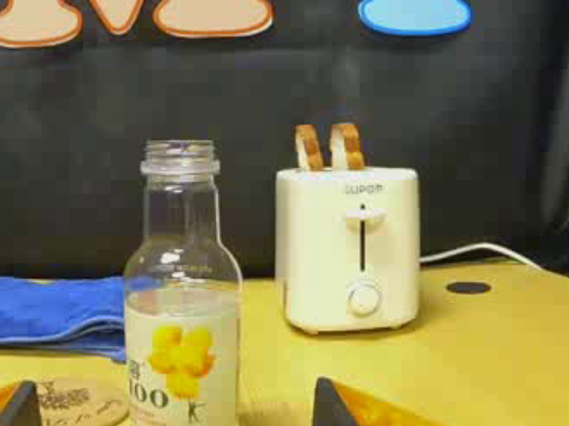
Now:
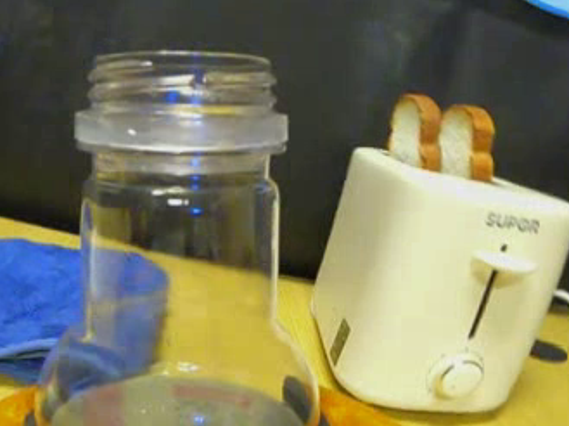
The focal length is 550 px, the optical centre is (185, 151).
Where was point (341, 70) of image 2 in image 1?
[259, 123]
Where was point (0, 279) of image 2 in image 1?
[54, 301]
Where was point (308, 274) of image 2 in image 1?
[269, 272]
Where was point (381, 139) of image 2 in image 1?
[292, 161]
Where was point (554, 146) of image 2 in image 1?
[432, 136]
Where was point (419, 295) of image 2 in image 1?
[317, 251]
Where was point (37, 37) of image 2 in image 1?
[37, 138]
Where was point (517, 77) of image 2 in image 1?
[389, 91]
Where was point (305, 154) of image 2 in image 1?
[247, 184]
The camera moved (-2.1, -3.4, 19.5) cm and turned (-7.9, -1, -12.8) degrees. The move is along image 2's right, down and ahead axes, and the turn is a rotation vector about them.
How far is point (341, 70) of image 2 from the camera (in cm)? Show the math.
In image 1: (259, 123)
Lens distortion: too large to triangulate
Estimated depth ~ 48.0 cm
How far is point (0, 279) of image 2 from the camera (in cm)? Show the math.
In image 1: (54, 301)
Lens distortion: too large to triangulate
Estimated depth ~ 35.5 cm
